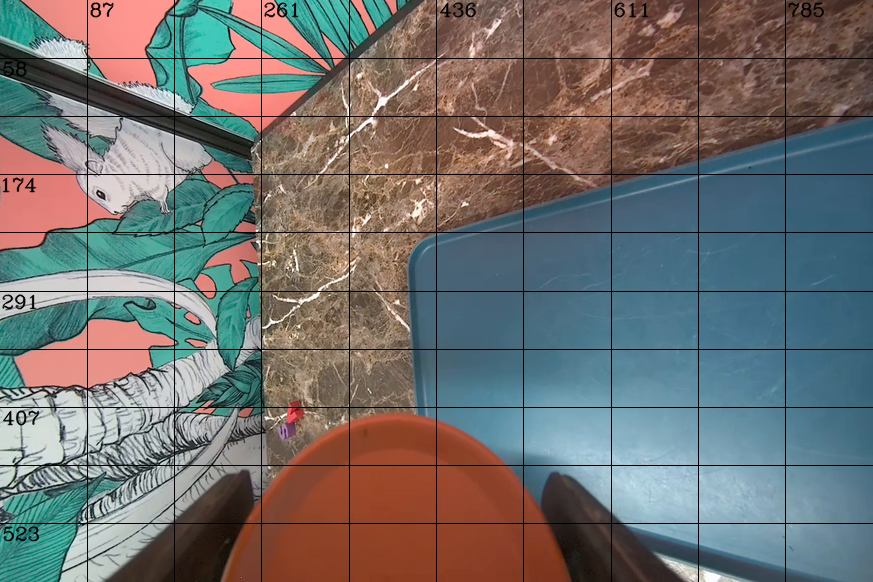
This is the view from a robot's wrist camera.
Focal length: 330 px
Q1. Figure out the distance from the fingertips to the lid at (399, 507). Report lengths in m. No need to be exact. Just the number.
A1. 0.02

